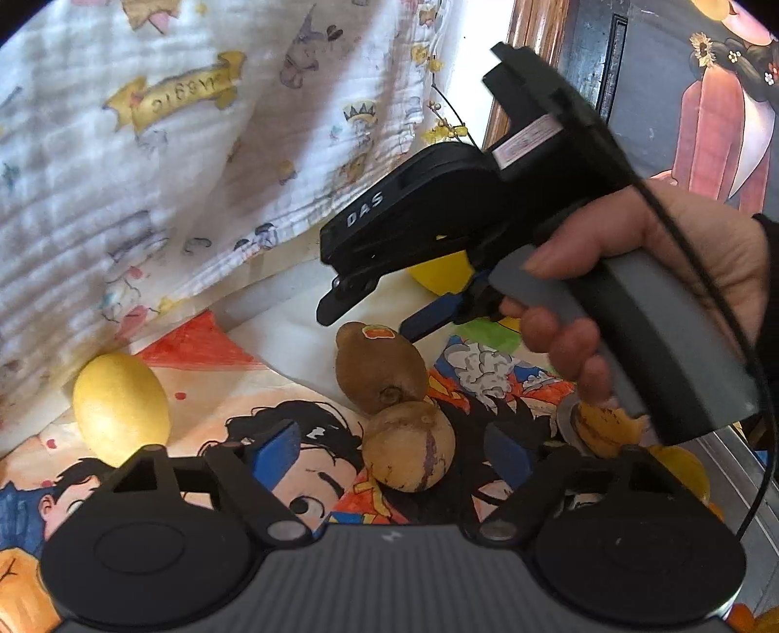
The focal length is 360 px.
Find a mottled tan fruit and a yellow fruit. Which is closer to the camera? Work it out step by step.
Mottled tan fruit: pixel (409, 440), depth ≈ 16.6 cm
Yellow fruit: pixel (120, 400), depth ≈ 13.0 cm
Compare the depths: 13.0 < 16.6
Closer to the camera: yellow fruit
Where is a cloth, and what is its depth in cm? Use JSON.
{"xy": [174, 139], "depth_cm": 11.6}
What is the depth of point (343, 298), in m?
0.198
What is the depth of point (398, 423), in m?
0.171
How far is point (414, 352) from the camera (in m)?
0.218
